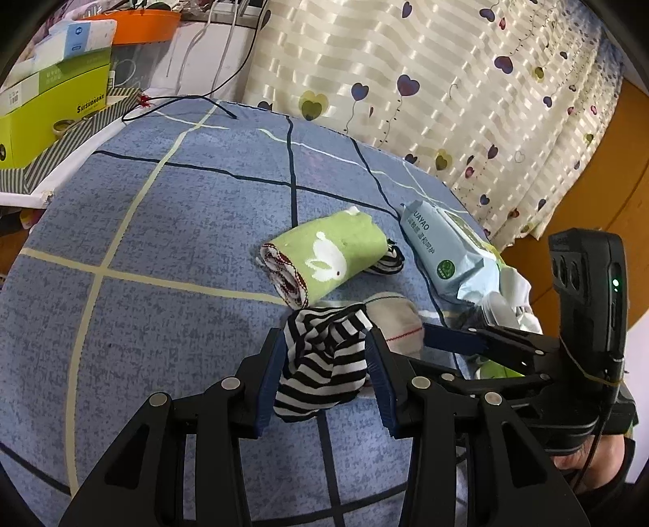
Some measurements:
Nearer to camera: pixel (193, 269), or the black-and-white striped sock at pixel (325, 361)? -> the black-and-white striped sock at pixel (325, 361)
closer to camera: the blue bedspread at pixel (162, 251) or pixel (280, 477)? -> pixel (280, 477)
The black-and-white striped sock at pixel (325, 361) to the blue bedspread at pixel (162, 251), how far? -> approx. 14.6 cm
